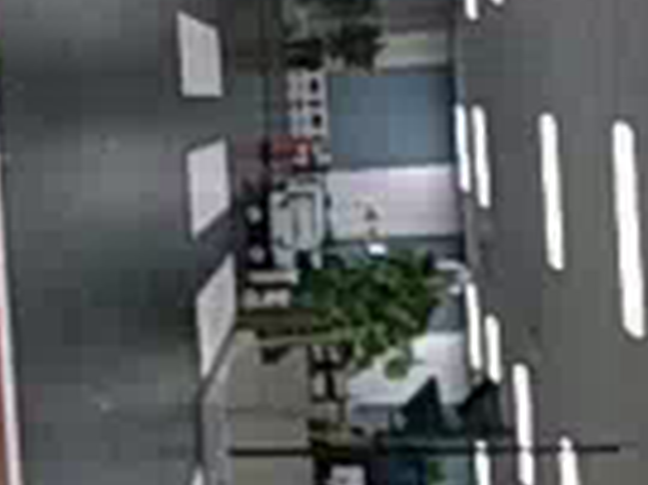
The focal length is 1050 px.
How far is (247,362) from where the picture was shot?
8.51 meters

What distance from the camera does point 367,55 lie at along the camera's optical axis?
421.67 inches

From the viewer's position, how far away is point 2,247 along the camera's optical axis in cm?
314.2

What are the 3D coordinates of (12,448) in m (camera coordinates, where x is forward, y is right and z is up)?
(3.196, -0.962, -0.630)

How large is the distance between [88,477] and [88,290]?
0.71 metres

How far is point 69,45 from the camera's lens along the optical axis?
3.99m

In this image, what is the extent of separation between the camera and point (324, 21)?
10.62 meters

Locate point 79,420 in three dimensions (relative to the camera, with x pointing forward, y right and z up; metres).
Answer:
(3.957, -0.932, -0.665)

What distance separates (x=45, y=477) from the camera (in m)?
3.53

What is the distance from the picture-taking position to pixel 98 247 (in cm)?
433.6

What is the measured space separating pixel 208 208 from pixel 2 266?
439.8 cm

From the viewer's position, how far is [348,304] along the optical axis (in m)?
9.32

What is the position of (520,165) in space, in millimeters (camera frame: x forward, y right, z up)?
(9647, 1730, 714)

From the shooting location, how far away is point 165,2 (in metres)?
6.16

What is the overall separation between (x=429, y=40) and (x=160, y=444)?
635.6cm
